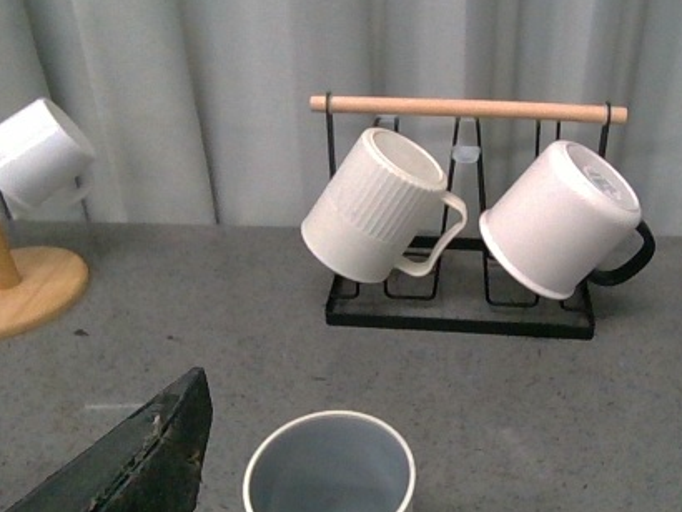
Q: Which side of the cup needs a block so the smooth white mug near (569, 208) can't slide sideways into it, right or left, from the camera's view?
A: right
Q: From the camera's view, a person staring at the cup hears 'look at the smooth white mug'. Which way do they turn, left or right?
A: right
